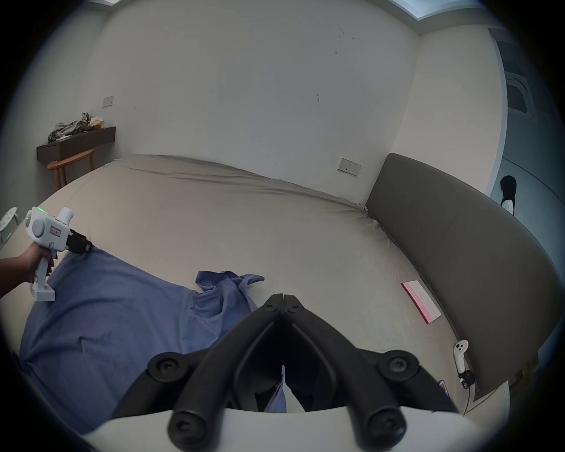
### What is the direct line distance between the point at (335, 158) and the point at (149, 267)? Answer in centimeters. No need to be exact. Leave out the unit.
121

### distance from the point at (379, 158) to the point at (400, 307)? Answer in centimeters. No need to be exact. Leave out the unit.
109

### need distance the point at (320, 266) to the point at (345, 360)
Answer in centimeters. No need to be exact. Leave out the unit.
48

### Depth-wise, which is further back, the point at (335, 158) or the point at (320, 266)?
point at (335, 158)

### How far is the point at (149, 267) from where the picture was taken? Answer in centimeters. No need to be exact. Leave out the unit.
32

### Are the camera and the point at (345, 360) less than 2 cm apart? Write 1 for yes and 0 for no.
0

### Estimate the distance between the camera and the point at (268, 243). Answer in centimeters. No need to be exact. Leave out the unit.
54

